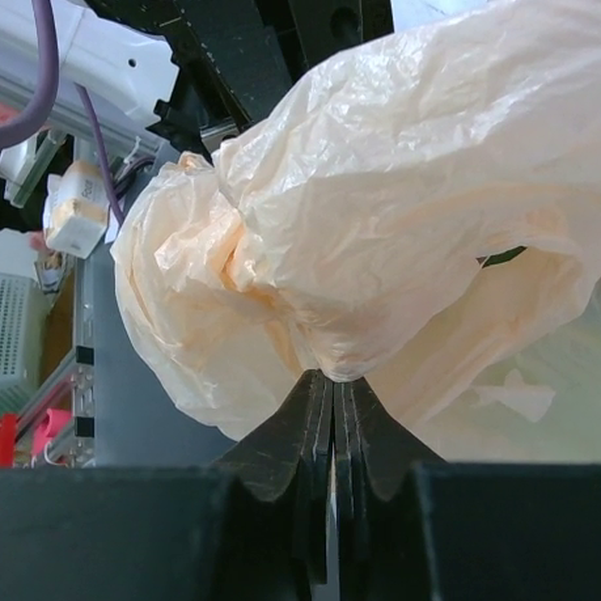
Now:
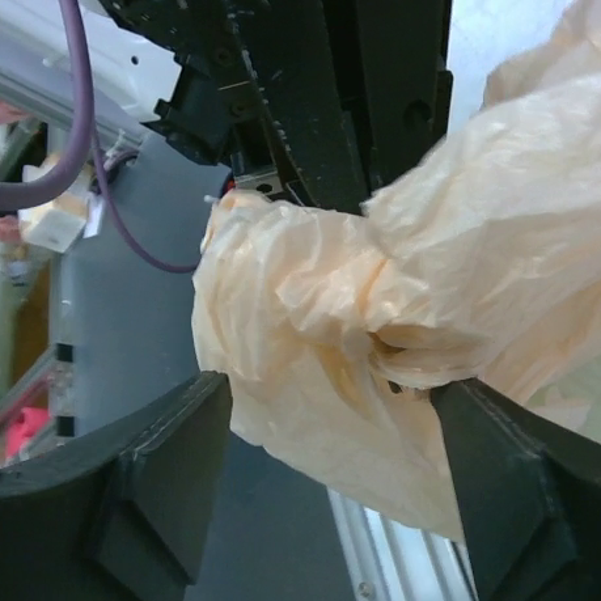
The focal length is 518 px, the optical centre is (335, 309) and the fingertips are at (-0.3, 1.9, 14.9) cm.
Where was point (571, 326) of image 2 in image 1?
[520, 305]
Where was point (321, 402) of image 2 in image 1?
[270, 376]
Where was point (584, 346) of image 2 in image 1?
[533, 325]
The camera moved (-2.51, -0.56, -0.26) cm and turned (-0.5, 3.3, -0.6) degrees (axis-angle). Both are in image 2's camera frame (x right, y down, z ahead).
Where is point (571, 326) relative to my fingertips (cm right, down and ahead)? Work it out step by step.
Same point in image 1: (520, 305)
Lens distortion: small
With the camera's turn undone = (520, 305) rotated by (0.5, -3.3, 0.6) degrees = (487, 302)
Shift in x = 487 - 571 = -84 px
Pixels from centre = 487 - 335 = 152 px
Depth = (focal length * move right - pixels from centre * move ahead) / shift = (518 * (-2.51) - 152 * (-0.26)) / (-84) = (-1300.18 - (-39.52)) / (-84) = -1260.66 / (-84) = 15.0 cm
Right of the camera = (x - centre x) * depth / focal length = (571 - 335) * 15.0 / 518 = 6.8 cm
Down from the camera = (y - centre y) * depth / focal length = (326 - 309) * 15.0 / 518 = 0.5 cm
From the fingertips = (right, down, depth) - fingertips = (6.8, 0.5, 15.0) - (-0.3, 1.9, 14.9) = (7.1, -1.4, 0.1) cm
Between the fingers? no
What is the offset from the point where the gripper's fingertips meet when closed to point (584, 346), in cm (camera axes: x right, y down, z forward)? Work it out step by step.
Same point in image 1: (533, 325)
Lens distortion: small
With the camera's turn undone = (533, 325) rotated by (0.5, -3.3, 0.6) degrees = (499, 322)
Shift in x = 499 - 584 = -85 px
Pixels from centre = 499 - 335 = 164 px
Depth = (focal length * move right - pixels from centre * move ahead) / shift = (518 * (-2.51) - 164 * (-0.26)) / (-85) = (-1300.18 - (-42.64)) / (-85) = -1257.54 / (-85) = 14.8 cm
Right of the camera = (x - centre x) * depth / focal length = (584 - 335) * 14.8 / 518 = 7.1 cm
Down from the camera = (y - centre y) * depth / focal length = (346 - 309) * 14.8 / 518 = 1.1 cm
From the fingertips = (right, down, depth) - fingertips = (7.1, 1.1, 14.8) - (-0.3, 1.9, 14.9) = (7.4, -0.8, -0.1) cm
Between the fingers? no
